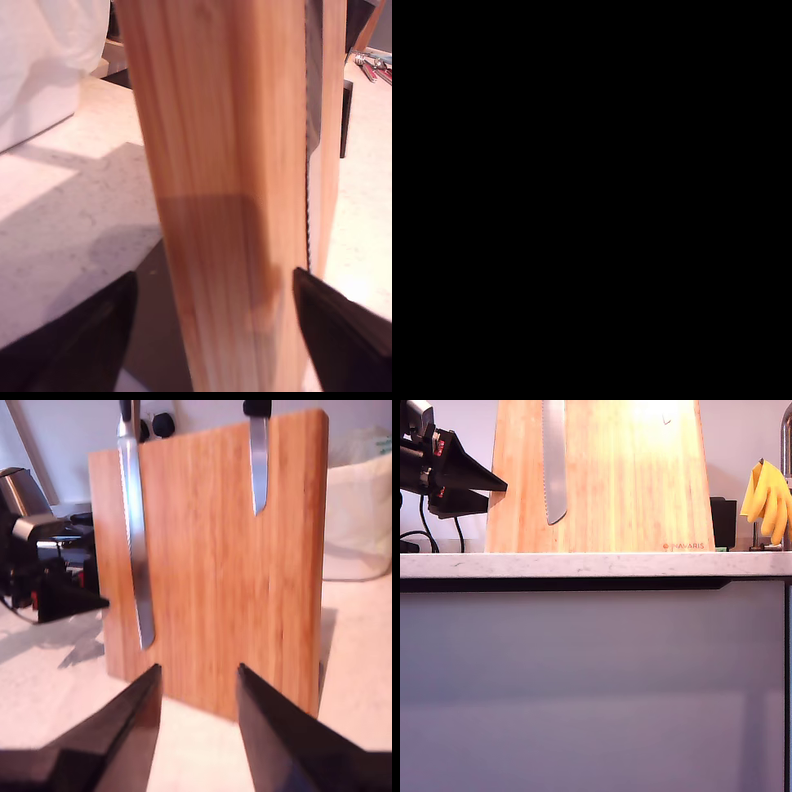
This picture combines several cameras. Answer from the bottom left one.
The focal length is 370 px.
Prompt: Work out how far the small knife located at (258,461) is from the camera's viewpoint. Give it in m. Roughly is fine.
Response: 0.30

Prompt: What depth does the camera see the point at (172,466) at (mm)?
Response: 359

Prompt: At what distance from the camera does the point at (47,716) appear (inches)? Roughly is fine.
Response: 18

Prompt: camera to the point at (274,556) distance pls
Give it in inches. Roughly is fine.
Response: 12

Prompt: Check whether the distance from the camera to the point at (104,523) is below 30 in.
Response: Yes

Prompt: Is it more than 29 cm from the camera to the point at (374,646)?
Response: Yes

